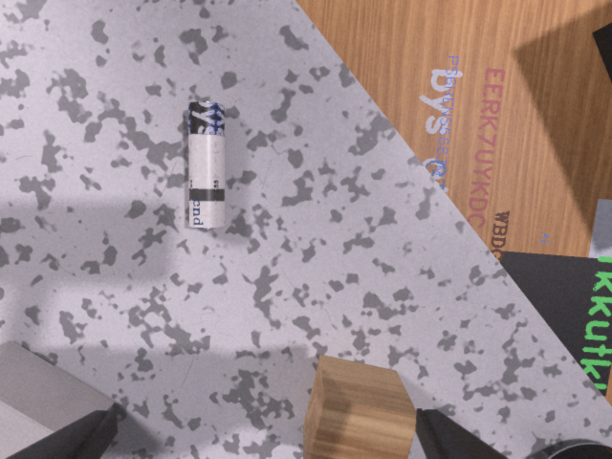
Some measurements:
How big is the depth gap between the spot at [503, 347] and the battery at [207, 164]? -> 2.3 centimeters
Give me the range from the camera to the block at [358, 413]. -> 13.7 centimeters
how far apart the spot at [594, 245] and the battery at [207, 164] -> 17.3 centimeters
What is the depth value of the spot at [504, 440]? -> 17.7 centimeters
